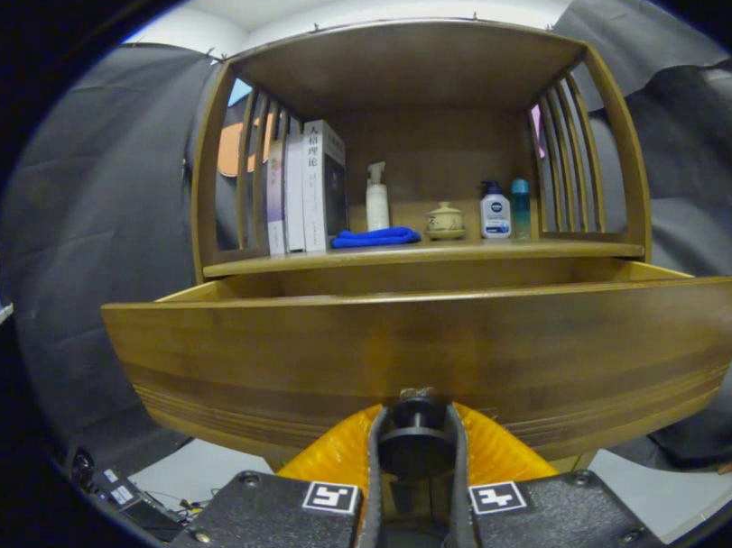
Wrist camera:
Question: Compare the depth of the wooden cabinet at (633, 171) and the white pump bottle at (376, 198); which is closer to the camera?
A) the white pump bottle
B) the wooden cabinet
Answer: B)

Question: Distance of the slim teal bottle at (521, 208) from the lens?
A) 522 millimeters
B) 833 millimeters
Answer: A)

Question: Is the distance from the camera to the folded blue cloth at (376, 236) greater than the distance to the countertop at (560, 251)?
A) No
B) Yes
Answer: B)

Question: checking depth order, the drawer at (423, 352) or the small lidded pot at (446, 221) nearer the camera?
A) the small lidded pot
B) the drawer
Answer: B)

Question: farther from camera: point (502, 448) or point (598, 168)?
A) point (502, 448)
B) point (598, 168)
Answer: B)

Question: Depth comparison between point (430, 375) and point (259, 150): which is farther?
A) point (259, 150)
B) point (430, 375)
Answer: A)

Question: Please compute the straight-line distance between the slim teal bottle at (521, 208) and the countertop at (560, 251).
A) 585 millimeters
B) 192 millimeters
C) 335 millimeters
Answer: C)

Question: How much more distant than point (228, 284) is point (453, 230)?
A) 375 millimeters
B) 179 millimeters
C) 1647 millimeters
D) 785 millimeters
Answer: B)

